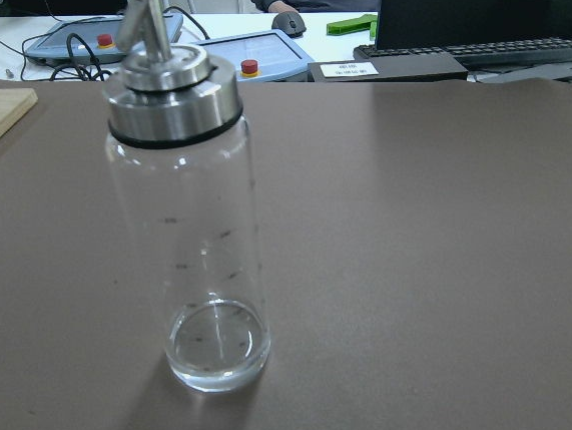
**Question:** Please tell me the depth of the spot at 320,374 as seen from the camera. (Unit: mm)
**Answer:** 259

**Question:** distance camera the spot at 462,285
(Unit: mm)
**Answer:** 307

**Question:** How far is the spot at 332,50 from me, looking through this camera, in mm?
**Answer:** 944

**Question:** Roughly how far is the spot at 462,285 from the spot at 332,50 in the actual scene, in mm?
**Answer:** 743

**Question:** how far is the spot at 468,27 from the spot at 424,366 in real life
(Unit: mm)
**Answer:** 468

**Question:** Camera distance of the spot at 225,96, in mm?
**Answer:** 169

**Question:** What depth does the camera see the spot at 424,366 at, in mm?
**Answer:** 261

